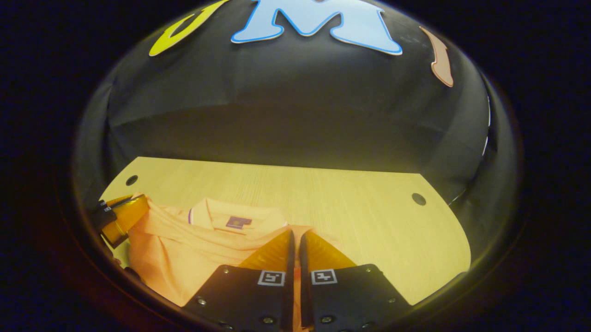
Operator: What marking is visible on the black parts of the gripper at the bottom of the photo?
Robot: Each black part bears a square black-and-white marker.
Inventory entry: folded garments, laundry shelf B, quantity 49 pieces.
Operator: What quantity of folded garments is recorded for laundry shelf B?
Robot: 49 pieces
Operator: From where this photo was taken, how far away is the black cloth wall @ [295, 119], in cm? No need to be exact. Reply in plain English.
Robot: Relative to the camera, the black cloth wall @ [295, 119] sits at a depth of 29 centimeters.
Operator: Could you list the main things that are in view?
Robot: Shirt, table, dark backdrop, colored letters, gripper jaws
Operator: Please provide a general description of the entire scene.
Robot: An orange shirt with a collar lies on a pale table in front of a dark, cloth-like backdrop with large colored letters along its top. The jaws of a gripper appear at the bottom of the view, and another black and orange device is at the left near the shirt. The view is wide and rounded, with black surrounding it.
